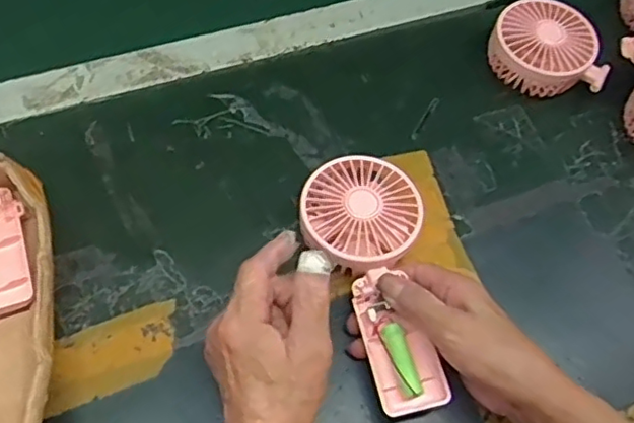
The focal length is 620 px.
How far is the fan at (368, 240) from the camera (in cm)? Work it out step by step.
Endpoints: (353, 155), (391, 417)
Physical size ≈ 18.7 cm
Size in the image = sqrt((391 - 353)^2 + (417 - 155)^2) = 265 px
Distance from the camera = focal length * physical size / size in the image = 620 * 18.7 / 265 = 43.8 cm
